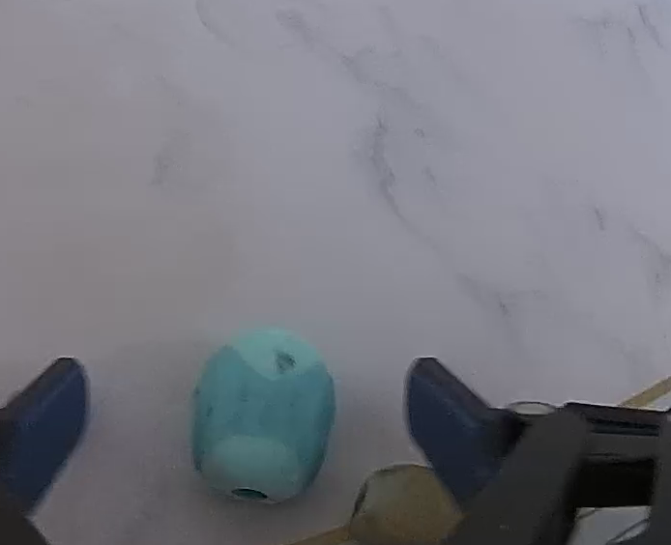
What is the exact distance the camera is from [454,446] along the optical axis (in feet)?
0.405

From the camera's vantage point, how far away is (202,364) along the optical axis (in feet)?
0.578

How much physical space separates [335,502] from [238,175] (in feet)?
0.317

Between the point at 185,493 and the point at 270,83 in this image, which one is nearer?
the point at 185,493

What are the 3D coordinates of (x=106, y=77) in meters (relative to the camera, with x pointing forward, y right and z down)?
(0.217, -0.073, -0.062)

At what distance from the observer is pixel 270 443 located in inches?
5.85

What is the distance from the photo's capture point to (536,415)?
0.368 feet

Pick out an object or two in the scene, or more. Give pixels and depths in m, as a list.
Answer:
- counter (159, 98): 0.217 m

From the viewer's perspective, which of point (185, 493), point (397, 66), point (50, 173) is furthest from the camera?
point (397, 66)

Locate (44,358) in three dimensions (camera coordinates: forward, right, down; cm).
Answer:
(16.8, -7.1, 2.3)

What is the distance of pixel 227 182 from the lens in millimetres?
205

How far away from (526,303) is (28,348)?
0.135 metres

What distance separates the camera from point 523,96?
24.5cm

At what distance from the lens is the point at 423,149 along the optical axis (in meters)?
0.224

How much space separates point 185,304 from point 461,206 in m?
0.087

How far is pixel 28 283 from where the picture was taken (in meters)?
0.177

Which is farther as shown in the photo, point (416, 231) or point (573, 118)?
point (573, 118)

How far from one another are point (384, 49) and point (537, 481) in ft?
0.618
